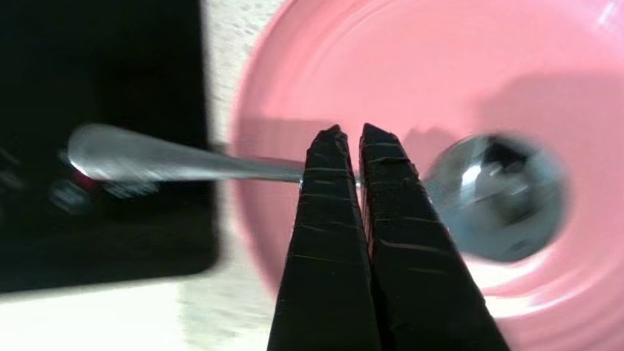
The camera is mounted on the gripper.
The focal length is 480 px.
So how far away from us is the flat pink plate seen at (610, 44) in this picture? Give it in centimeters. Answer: 20.7 cm
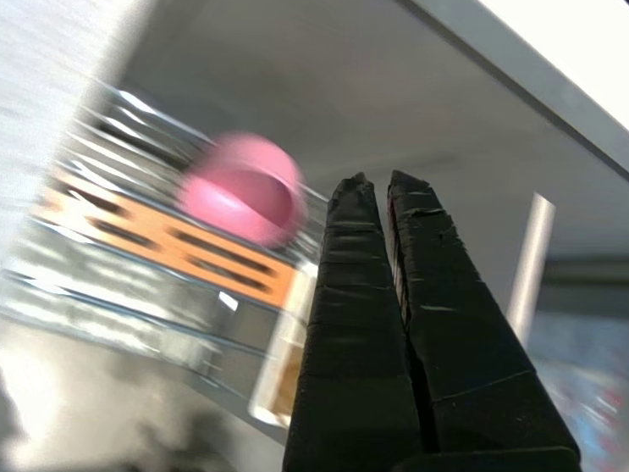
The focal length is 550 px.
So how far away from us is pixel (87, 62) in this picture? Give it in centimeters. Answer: 24.1 cm
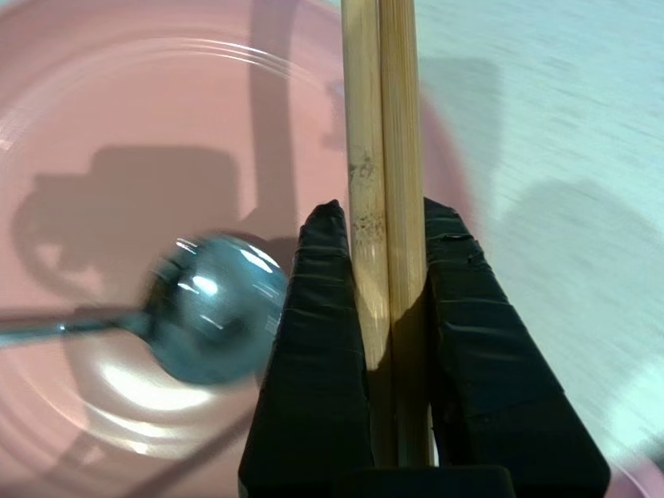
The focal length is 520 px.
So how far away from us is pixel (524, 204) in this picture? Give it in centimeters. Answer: 22.0 cm
